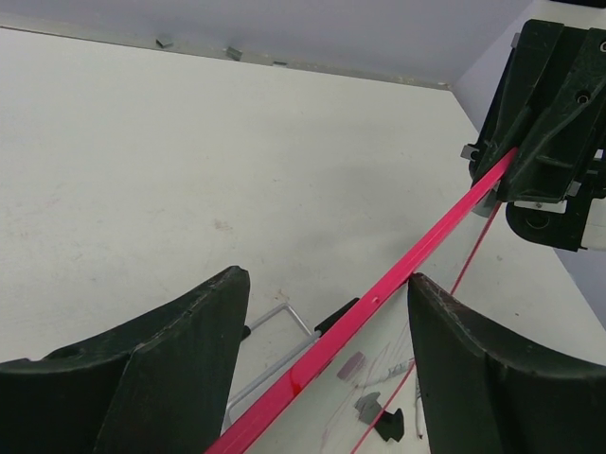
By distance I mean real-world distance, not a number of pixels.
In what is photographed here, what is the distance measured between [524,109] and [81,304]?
13.93 inches

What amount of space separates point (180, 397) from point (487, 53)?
97.0 centimetres

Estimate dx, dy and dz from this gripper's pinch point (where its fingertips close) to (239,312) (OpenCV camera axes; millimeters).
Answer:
(-30, 10, -8)

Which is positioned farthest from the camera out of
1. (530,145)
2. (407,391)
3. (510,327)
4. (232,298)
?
(510,327)

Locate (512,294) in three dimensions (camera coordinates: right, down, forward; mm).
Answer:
(328, 106, 610)

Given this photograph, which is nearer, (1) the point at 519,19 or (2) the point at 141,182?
(2) the point at 141,182

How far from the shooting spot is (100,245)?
37.8cm

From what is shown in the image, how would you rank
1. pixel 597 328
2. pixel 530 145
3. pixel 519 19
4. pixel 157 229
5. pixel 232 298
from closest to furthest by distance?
pixel 232 298
pixel 530 145
pixel 157 229
pixel 597 328
pixel 519 19

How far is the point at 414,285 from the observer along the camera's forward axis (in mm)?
127

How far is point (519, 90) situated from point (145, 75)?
0.43m

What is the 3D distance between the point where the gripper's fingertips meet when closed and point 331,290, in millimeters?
319

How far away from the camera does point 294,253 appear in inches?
18.40

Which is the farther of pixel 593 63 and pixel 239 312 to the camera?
pixel 593 63

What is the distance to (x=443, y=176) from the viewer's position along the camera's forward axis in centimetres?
69.5

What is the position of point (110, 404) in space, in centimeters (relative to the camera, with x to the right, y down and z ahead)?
(-3.0, 2.8, 6.6)

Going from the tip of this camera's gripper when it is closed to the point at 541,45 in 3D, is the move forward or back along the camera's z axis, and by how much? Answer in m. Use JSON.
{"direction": "forward", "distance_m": 0.081}

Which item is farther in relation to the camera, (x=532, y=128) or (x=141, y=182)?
(x=141, y=182)

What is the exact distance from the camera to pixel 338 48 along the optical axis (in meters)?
0.71

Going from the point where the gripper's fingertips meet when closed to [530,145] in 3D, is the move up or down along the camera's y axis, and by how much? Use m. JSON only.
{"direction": "up", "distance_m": 0.062}

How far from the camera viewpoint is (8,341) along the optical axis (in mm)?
313

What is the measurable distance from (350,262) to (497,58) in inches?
25.01

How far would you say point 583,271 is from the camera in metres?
0.74

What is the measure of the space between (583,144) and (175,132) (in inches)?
16.01

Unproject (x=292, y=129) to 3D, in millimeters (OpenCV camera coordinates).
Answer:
(-14, -137, 578)

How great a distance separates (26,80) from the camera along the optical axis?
435mm

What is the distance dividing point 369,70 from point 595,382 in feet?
2.69

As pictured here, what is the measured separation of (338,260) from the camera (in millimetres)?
491
